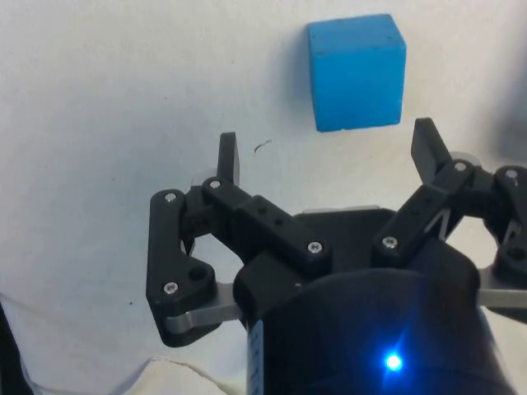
**Can you tell how far the blue cube seen at (356,72) is from the camera?
(A) 118 mm (B) 278 mm (C) 181 mm (D) 427 mm**
B

**Give me the width of the blue cube seen at (356,72), please.
(A) 29 mm (B) 52 mm**
B

